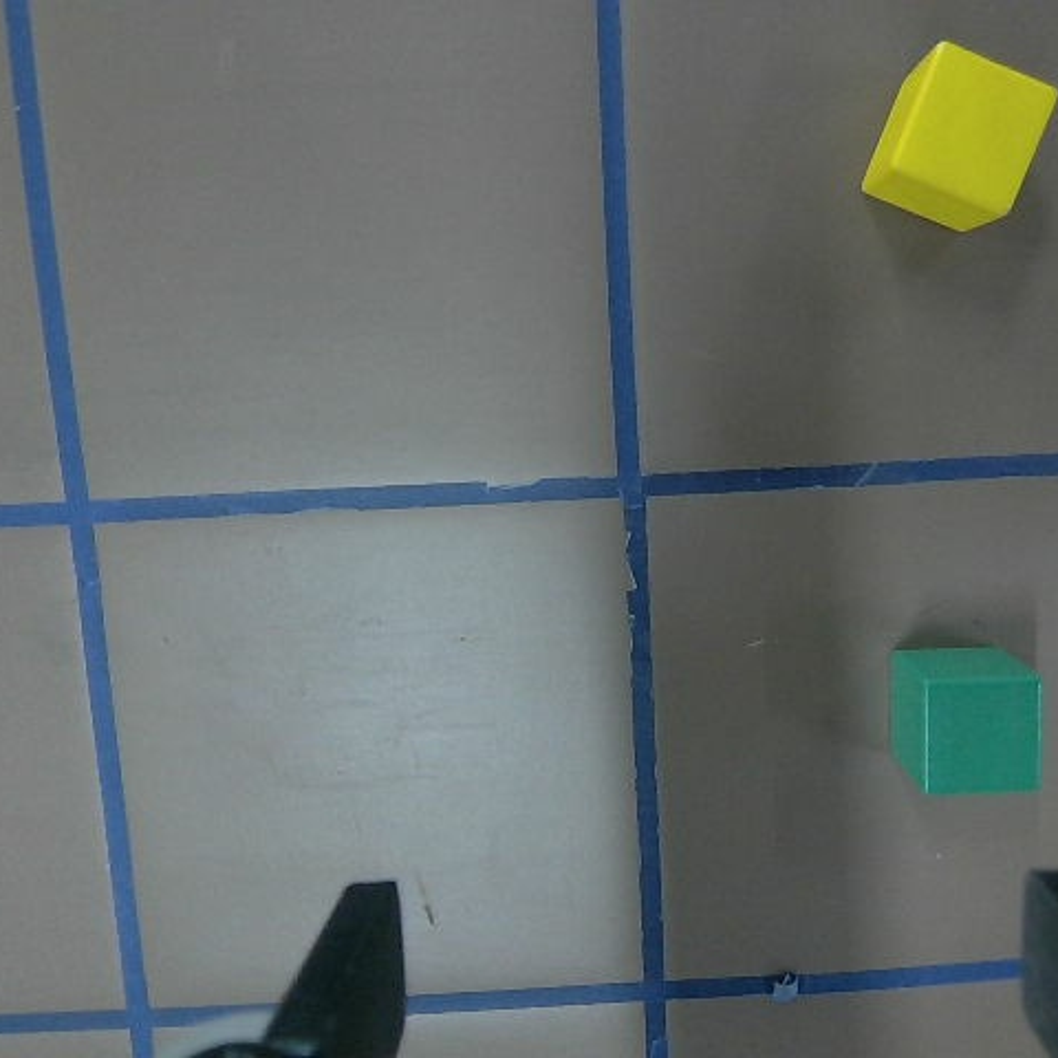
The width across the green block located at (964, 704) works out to 61 mm.
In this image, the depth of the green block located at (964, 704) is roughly 413 mm.
